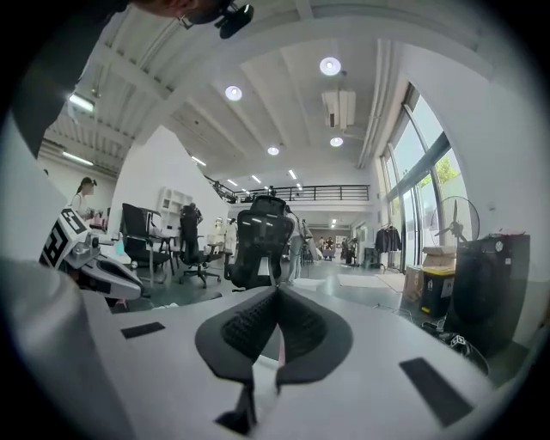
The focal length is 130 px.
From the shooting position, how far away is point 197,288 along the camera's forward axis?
5.251ft

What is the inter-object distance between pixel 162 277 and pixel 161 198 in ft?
8.153

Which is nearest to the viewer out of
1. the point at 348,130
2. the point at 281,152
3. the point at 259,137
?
the point at 348,130

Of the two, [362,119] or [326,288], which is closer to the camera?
[326,288]

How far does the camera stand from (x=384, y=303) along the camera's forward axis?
4.716 feet

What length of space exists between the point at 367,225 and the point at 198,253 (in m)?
7.102

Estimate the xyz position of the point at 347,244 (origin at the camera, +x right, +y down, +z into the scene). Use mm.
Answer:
(3430, 1056, 5971)

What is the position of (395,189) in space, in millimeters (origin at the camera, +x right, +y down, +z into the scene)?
(4125, -1184, 3588)

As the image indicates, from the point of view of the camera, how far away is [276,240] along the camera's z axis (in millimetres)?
1176

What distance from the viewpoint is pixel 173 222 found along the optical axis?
10.765ft

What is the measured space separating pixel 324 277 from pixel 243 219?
2902 mm

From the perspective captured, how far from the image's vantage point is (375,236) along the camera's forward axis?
4.909m

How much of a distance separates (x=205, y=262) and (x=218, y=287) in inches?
20.30

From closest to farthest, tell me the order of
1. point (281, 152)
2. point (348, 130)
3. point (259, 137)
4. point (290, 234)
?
point (290, 234) < point (348, 130) < point (259, 137) < point (281, 152)

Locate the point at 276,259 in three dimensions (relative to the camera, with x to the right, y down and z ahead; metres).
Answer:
(-0.018, 0.347, 1.202)

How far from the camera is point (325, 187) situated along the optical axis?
6.465 meters

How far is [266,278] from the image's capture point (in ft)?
3.652

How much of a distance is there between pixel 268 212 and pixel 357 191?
6483 mm

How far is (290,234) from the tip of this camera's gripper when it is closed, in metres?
1.156

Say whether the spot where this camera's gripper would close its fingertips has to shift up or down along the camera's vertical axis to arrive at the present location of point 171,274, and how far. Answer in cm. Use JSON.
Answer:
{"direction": "down", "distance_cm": 84.7}

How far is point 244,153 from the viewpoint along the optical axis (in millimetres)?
7225

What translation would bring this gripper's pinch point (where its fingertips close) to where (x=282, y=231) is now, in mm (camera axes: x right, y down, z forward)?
(45, 25, 1086)

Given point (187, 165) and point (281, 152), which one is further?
point (281, 152)

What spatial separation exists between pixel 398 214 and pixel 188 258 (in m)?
5.909

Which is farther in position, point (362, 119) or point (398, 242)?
point (362, 119)

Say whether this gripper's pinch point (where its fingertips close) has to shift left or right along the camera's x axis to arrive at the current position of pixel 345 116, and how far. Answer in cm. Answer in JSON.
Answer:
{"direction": "right", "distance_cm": 257.5}

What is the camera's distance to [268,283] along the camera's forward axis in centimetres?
111.7
